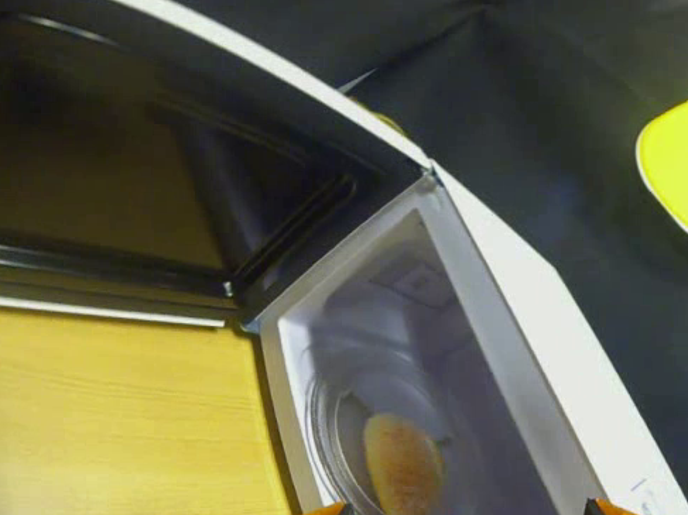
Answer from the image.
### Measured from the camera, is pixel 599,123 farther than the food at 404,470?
yes

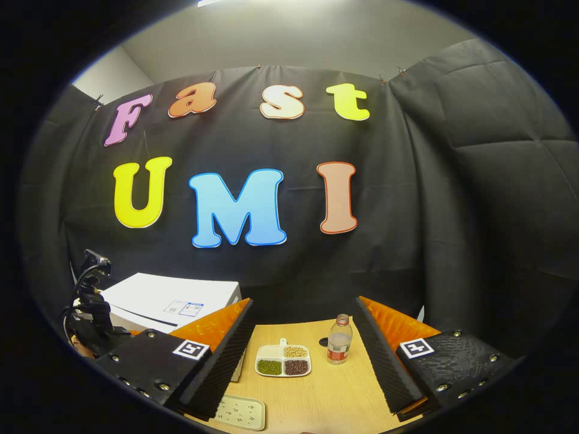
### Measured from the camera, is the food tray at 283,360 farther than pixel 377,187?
no

